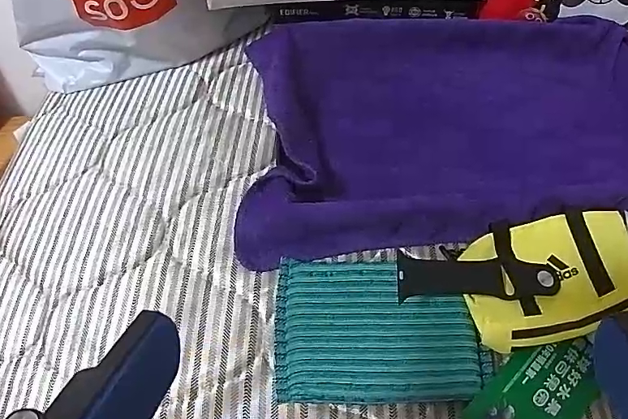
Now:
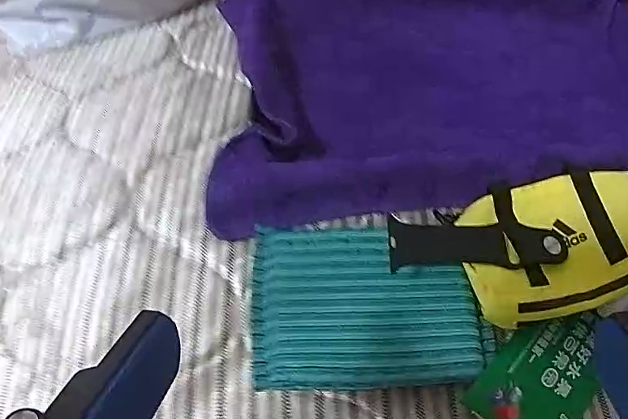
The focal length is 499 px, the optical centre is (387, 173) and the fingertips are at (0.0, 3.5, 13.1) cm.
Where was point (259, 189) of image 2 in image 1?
[284, 226]
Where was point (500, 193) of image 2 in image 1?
[500, 231]
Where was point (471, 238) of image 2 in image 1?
[472, 272]
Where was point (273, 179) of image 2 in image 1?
[297, 217]
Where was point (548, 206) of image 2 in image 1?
[544, 243]
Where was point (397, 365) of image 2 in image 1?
[404, 383]
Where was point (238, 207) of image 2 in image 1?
[265, 241]
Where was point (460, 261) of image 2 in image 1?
[461, 292]
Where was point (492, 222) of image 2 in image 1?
[491, 258]
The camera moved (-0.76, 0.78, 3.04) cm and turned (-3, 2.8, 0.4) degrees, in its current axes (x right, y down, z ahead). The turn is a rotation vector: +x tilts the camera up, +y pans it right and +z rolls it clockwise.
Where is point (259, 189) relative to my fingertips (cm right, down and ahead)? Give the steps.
In image 1: (284, 226)
Lens distortion: small
Without the rotation = (284, 226) rotated by (3, -2.8, -0.4) degrees = (259, 201)
Disparity in y = 201 - 189 = 12 px
Pixels from centre = 201 - 173 = 28 px
Depth = (focal length × move down - pixels from centre × move ahead) / disparity = (499 × 0.78 - 28 × 3.04) / 12 = (389.22 - 85.12) / 12 = 304.1 / 12 = 25.3 cm
Right of the camera ≈ -6.7 cm
Down from the camera ≈ 0.9 cm
Offset = (right, down, depth) - fingertips = (-6.7, 0.9, 25.3) - (0.0, 3.5, 13.1) = (-6.7, -2.6, 12.2) cm
Between the fingers? no
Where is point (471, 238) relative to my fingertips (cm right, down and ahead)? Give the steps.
In image 1: (472, 272)
Lens distortion: small
Without the rotation = (472, 272) rotated by (3, -2.8, -0.4) degrees = (447, 244)
Disparity in x = 447 - 471 = -24 px
Pixels from centre = 447 - 387 = 60 px
Depth = (focal length × move right - pixels from centre × move ahead) / disparity = (499 × (-0.76) - 60 × 3.04) / (-24) = (-379.24 - 182.4) / (-24) = -561.64 / (-24) = 23.4 cm
Right of the camera = (x - centre x) × depth / focal length = (471 - 387) × 23.4 / 499 = 3.9 cm
Down from the camera = (y - centre y) × depth / focal length = (238 - 173) × 23.4 / 499 = 3.0 cm
Offset = (right, down, depth) - fingertips = (3.9, 3.0, 23.4) - (0.0, 3.5, 13.1) = (3.9, -0.5, 10.3) cm
Between the fingers? no
